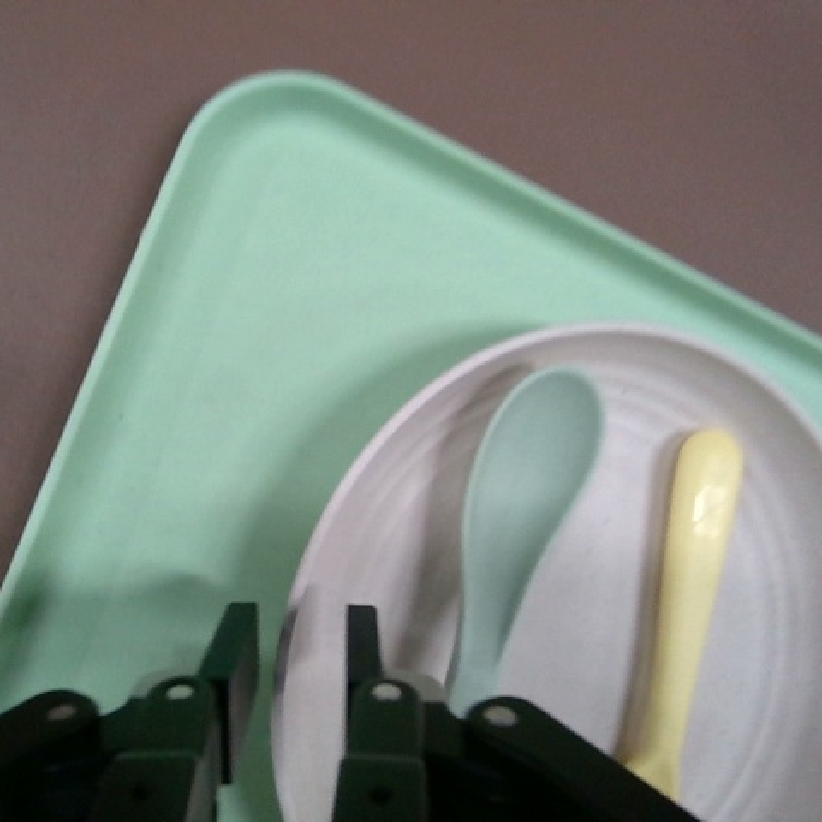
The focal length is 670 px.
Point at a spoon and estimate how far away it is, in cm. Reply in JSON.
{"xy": [518, 497], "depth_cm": 18.1}
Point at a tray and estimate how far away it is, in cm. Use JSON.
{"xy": [185, 446], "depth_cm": 17.6}
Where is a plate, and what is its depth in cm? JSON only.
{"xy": [783, 687], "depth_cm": 21.1}
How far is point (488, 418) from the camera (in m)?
0.179
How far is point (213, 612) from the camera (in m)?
0.177
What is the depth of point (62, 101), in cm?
17.1
